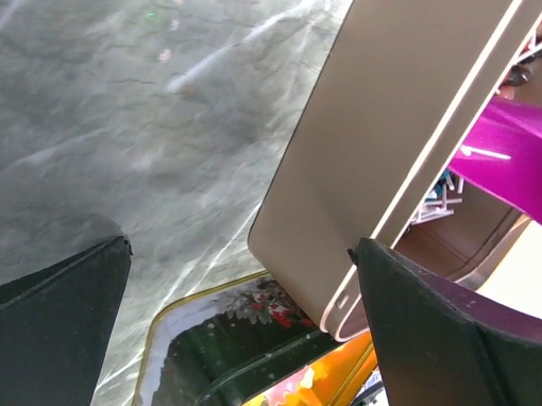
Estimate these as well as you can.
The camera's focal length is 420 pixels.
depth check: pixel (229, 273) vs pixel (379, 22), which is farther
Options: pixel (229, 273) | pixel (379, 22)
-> pixel (229, 273)
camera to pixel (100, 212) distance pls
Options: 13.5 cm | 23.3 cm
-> 13.5 cm
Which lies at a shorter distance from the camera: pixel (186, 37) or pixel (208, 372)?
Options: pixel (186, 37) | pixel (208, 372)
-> pixel (186, 37)
